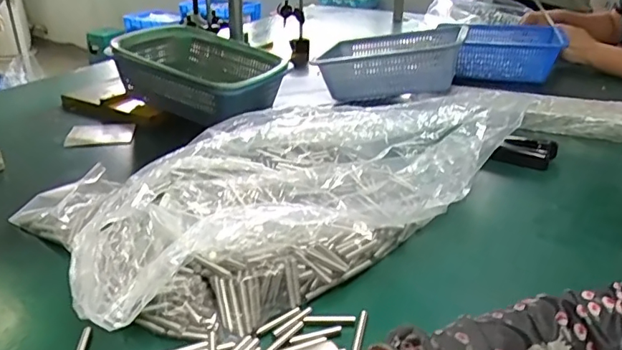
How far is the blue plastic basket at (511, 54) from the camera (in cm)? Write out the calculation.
Edge pixels: (459, 52), (558, 56)
Physical size ≈ 24.7 cm
Apparent size = √((558 − 459)² + (56 − 52)²) = 99 px
Focal length ≈ 510 px
Distance from the camera = focal length × physical size ÷ apparent size = 510 × 24.7 ÷ 99 = 127.2 cm
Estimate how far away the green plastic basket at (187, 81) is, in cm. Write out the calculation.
Edge pixels: (109, 46), (274, 100)
Physical size ≈ 34.0 cm
Apparent size = √((274 − 109)² + (100 − 46)²) = 174 px
Distance from the camera = focal length × physical size ÷ apparent size = 510 × 34.0 ÷ 174 = 99.7 cm
